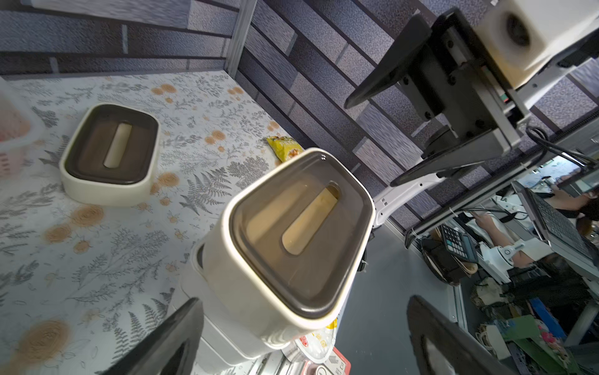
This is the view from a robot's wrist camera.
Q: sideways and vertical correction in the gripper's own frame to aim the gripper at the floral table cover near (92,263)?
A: left 33.0 cm, down 16.2 cm
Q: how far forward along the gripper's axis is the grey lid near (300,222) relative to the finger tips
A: around 9.3 cm
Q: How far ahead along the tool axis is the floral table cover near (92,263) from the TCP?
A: around 18.1 cm
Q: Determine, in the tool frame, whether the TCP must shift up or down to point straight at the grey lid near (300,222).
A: down
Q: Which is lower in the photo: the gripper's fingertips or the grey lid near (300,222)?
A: the gripper's fingertips
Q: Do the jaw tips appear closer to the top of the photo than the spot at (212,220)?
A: no
